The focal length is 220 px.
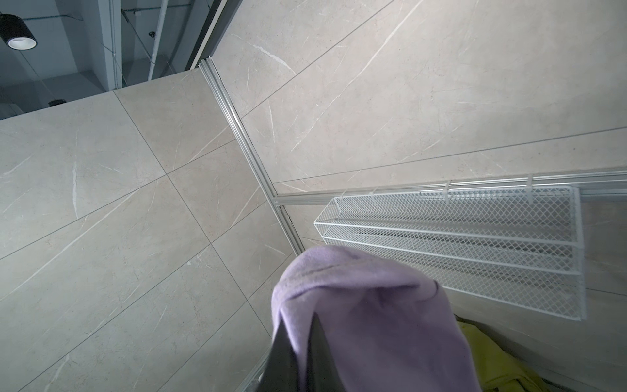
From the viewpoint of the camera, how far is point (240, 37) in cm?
59.4

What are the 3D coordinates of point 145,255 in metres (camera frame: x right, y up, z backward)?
(-0.454, -0.163, -0.646)

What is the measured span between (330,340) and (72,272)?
746mm

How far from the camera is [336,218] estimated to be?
62.6 cm

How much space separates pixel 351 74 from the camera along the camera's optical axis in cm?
43.8

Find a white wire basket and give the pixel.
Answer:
[475, 237]

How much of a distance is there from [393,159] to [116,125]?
2.426ft

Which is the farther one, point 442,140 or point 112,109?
point 112,109

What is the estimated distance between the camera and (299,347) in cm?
7.3

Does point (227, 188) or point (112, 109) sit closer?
point (112, 109)

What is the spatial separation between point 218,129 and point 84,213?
437 mm

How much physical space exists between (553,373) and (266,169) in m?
0.896

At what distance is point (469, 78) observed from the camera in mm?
324

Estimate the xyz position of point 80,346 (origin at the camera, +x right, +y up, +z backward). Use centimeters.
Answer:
(-55.7, -35.7, -55.6)

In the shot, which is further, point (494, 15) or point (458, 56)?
point (458, 56)

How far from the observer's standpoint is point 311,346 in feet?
0.236

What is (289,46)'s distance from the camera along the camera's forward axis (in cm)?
50.4

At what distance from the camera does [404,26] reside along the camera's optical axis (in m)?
0.344
